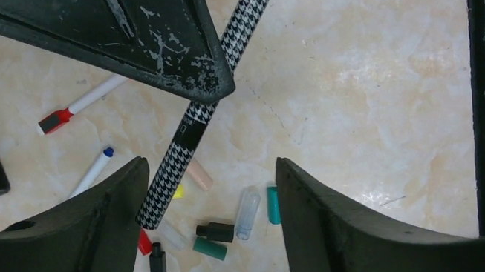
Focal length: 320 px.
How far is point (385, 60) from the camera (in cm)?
24.0
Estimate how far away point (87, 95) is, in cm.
28.8
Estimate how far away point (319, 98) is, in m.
0.255
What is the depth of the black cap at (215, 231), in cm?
29.4
